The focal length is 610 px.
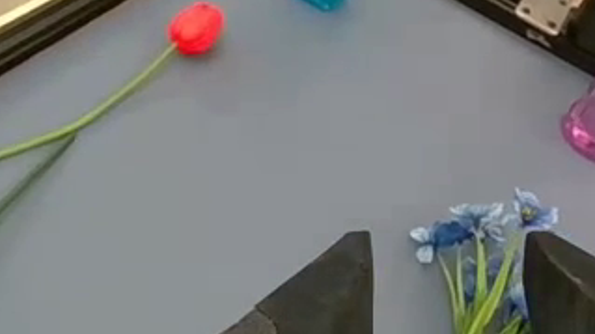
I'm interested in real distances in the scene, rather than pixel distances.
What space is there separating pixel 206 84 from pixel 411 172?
173 millimetres

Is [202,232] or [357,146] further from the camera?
[357,146]

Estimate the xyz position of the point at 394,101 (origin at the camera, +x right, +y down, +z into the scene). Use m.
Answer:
(0.084, -0.056, 0.514)

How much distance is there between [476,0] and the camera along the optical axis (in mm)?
619

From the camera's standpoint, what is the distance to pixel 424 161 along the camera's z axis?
47.8 centimetres

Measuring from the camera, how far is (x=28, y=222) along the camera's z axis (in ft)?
1.276

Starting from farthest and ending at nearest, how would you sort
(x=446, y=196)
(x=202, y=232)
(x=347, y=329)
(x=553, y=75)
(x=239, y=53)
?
(x=553, y=75)
(x=239, y=53)
(x=446, y=196)
(x=202, y=232)
(x=347, y=329)

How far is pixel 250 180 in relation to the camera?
436 millimetres

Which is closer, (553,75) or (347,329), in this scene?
(347,329)

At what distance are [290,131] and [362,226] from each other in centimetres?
9.6

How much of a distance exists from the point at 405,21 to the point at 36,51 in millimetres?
322

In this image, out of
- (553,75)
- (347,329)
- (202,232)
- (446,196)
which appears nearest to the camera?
(347,329)

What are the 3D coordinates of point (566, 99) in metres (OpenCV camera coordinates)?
(0.265, -0.066, 0.563)

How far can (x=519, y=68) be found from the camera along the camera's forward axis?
1.900 feet

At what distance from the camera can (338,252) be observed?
97mm

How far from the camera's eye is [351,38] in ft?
1.817

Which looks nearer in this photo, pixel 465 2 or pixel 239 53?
pixel 239 53

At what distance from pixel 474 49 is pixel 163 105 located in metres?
0.306

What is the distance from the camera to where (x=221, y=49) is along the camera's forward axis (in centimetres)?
51.2

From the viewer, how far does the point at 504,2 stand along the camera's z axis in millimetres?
617

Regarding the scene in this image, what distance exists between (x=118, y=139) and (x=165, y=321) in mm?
139

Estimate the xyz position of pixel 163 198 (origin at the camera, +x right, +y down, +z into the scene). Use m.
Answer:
(-0.086, 0.021, 0.415)

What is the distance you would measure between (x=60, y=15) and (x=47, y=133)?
0.103 m
